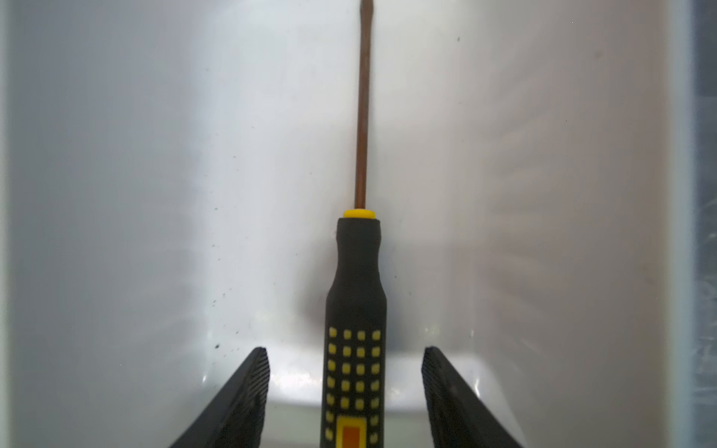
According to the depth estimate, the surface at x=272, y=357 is 0.12 meters from the camera.
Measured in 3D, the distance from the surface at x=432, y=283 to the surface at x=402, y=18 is 0.11 meters.
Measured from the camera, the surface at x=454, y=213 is 0.11 meters away.
